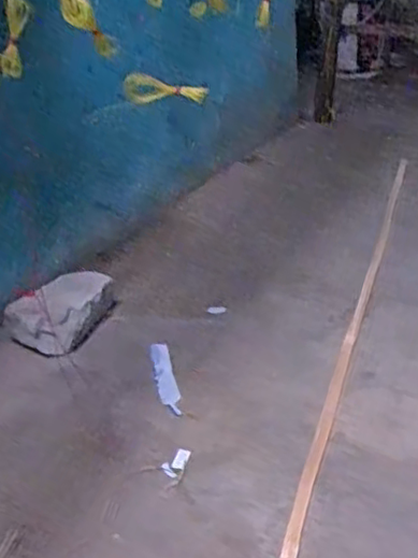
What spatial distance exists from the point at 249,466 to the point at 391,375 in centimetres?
30.5

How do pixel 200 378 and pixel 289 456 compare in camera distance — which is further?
pixel 200 378

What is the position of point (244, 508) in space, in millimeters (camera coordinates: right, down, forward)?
(49, 323, 944)

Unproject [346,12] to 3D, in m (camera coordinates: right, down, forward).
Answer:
(0.489, -0.932, 2.521)

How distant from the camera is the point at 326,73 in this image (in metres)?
2.281

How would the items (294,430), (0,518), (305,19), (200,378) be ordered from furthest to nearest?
(305,19) → (200,378) → (294,430) → (0,518)

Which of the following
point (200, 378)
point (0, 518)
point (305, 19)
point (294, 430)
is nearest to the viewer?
point (0, 518)

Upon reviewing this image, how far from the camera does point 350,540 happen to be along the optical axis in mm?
829

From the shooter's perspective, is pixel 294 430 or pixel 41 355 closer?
pixel 294 430

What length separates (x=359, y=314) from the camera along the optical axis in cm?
129.9

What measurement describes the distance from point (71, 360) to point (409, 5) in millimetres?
2072

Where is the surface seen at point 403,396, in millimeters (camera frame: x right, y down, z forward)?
(318, 191, 1095)

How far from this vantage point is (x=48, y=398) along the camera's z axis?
1.177 metres

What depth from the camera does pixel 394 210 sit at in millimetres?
1691

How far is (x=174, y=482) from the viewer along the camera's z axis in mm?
965

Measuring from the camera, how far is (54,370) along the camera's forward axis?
4.022 ft

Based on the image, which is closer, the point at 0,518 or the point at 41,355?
the point at 0,518

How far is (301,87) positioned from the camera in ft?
7.314

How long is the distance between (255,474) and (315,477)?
0.097m

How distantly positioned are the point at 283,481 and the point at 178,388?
0.257 meters

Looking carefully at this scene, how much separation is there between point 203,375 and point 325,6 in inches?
54.04

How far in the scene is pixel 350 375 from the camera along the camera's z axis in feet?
3.716

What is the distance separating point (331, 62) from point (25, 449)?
1.668 m
